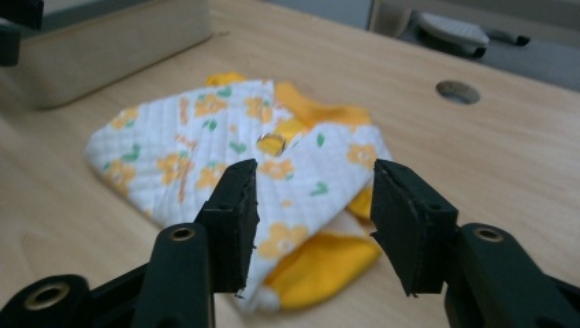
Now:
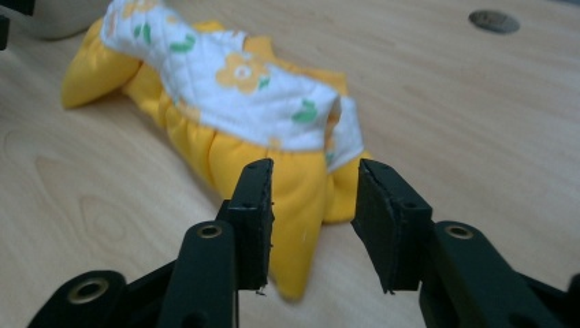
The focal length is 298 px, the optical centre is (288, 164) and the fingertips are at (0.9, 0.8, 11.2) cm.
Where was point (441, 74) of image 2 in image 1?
[413, 144]
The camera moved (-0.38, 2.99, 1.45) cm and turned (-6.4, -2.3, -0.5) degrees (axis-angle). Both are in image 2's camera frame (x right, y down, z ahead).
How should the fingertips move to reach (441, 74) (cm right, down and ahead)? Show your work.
Same point in image 1: (413, 144)
Lens distortion: small
Corrected for the turn = (413, 144) rotated by (6.4, 2.3, 0.5) degrees = (430, 111)
Disparity in y = 111 − 74 = 37 px
Pixels from centre = 111 − 164 = -53 px
Depth = (focal length × move down − pixels from centre × move ahead) / disparity = (298 × 2.99 − (-53) × 1.45) / 37 = (891.02 − (-76.85)) / 37 = 967.87 / 37 = 26.2 cm
Right of the camera = (x − centre x) × depth / focal length = (441 − 288) × 26.2 / 298 = 13.5 cm
Down from the camera = (y − centre y) × depth / focal length = (74 − 164) × 26.2 / 298 = -7.9 cm
From the fingertips = (right, down, depth) − fingertips = (13.5, -7.9, 26.2) − (0.9, 0.8, 11.2) = (12.6, -8.7, 15.0) cm
If I closed now, would that point be between the fingertips? no
